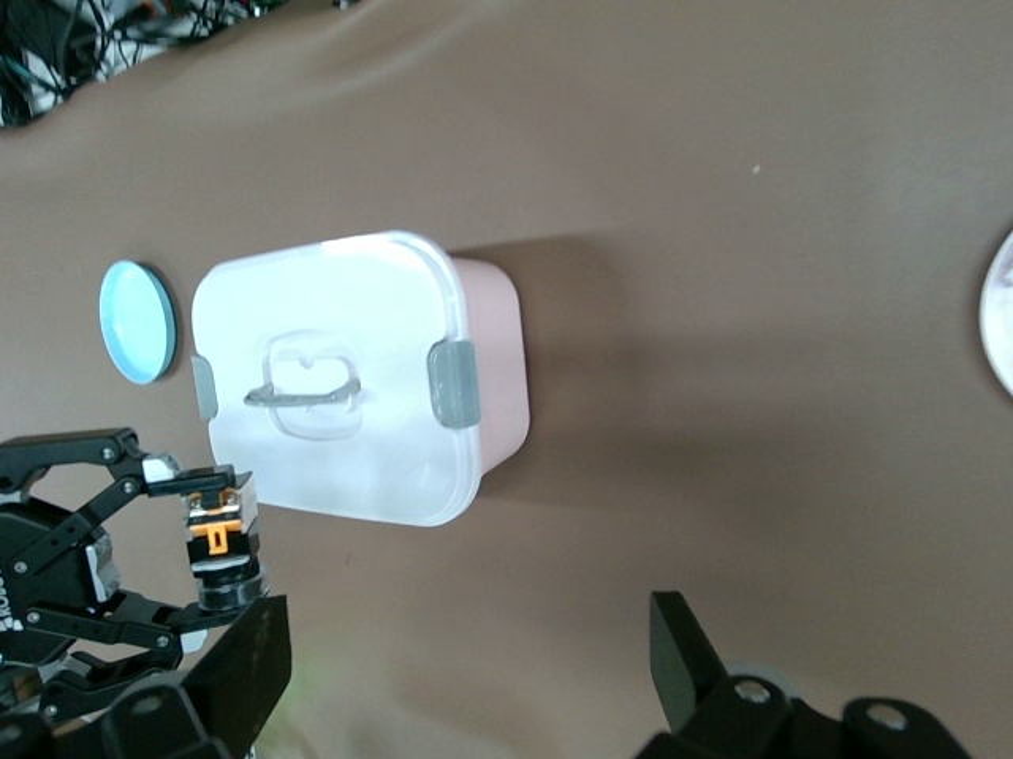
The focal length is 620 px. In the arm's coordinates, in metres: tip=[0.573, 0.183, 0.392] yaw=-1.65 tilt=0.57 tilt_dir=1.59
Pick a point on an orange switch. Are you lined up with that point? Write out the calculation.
Orange switch: pixel (217, 541)
Going straight down, the gripper lands at: (754, 383)
Gap right in the picture ≈ -0.228 m
Gap up in the picture ≈ -0.062 m
Picture right, in the arm's axes = (cos(yaw), sin(yaw)) = (cos(-1.65), sin(-1.65)) = (-0.079, -0.997)
Picture up, in the arm's axes = (-sin(yaw), cos(yaw)) = (0.997, -0.079)
Move = gap right × picture right + gap up × picture up = -0.228 × (-0.079, -0.997) + (-0.062) × (0.997, -0.079) = (-0.044, 0.232) m
New position = tip + move = (0.573, 0.183) + (-0.044, 0.232) = (0.529, 0.415) m
Length of the move = √((-0.044)² + 0.232²) = 0.236 m
Lined up (within 0.02 m)? 0.236 ≥ 0.02, so no
